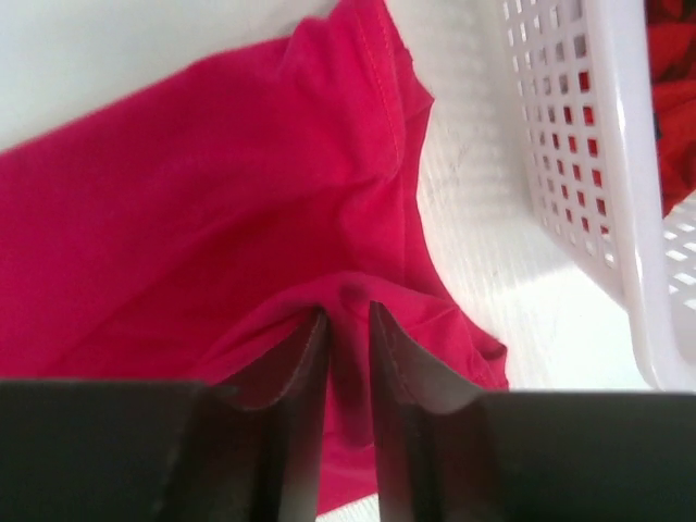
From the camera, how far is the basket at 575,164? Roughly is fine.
0.15 m
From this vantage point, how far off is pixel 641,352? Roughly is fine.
0.13 m
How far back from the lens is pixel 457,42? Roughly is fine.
0.20 m
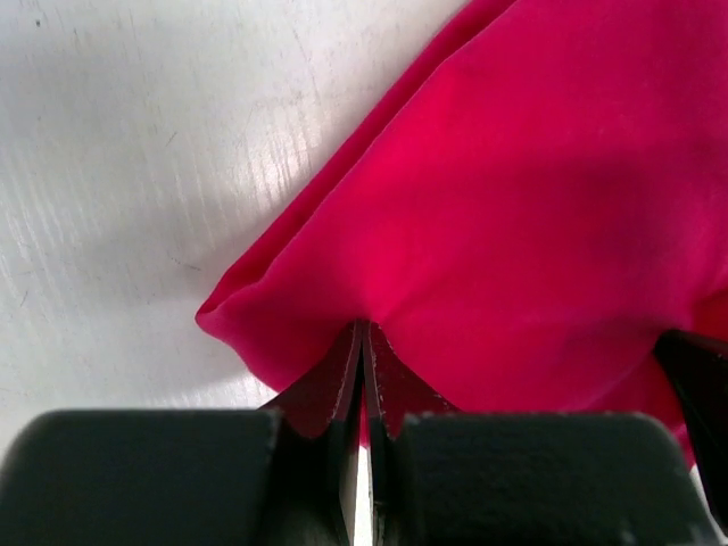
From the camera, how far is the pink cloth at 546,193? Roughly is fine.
0.17 m
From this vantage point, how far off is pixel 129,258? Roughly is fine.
0.14 m
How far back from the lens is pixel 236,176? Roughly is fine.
0.14 m
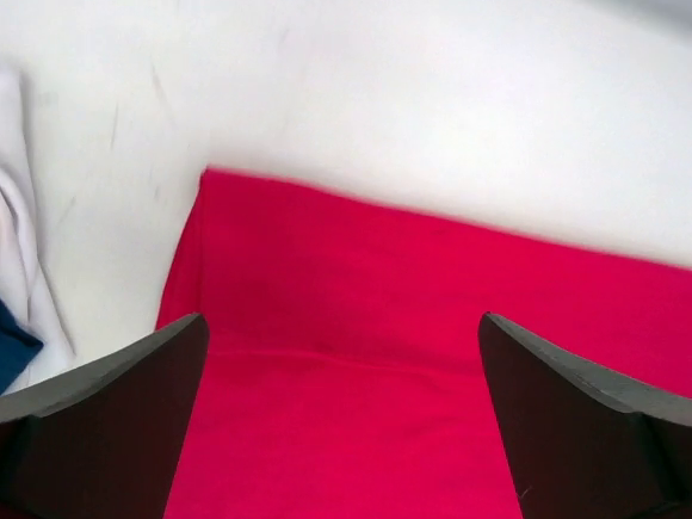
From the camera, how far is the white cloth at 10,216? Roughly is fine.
0.28 m
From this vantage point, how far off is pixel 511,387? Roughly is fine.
0.12 m
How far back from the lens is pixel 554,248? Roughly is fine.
0.34 m
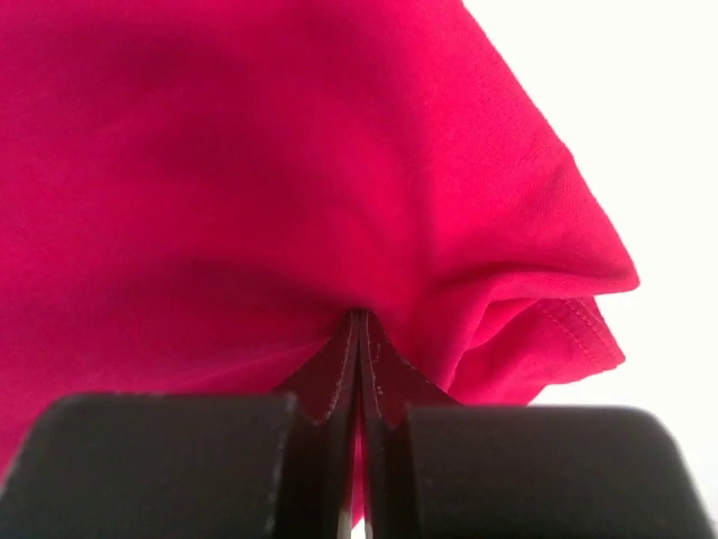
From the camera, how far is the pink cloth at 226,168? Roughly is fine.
0.14 m
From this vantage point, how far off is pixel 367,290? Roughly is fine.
0.15 m
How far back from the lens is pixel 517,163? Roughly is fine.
0.14 m
